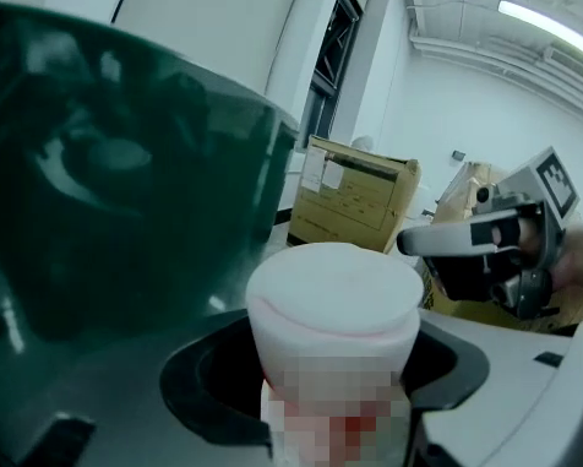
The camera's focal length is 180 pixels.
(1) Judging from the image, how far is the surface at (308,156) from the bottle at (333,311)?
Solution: Approximately 77.4 centimeters
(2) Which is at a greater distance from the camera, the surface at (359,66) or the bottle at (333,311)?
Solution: The surface at (359,66)
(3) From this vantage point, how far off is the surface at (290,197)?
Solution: Approximately 116.9 centimeters
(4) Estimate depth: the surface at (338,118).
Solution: Approximately 146.4 centimeters
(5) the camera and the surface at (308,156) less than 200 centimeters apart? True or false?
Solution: True
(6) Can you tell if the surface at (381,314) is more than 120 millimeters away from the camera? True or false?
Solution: False
